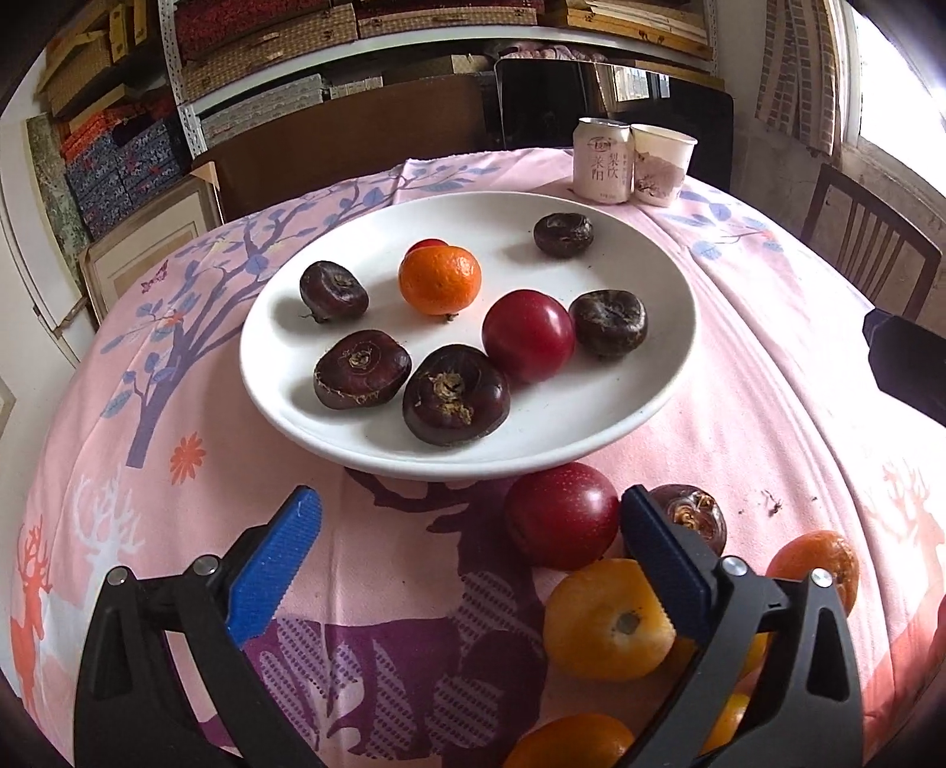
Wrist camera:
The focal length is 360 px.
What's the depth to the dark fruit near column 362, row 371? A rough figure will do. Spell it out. fifteen centimetres
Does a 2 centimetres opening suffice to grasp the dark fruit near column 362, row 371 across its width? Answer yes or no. no
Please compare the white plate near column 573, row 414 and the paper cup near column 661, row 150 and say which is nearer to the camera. the white plate
